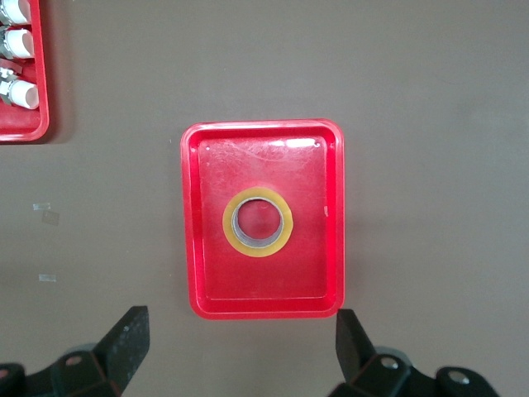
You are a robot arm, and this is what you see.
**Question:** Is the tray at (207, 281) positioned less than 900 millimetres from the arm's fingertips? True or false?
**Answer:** True

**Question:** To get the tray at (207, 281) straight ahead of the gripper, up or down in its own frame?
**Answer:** Down

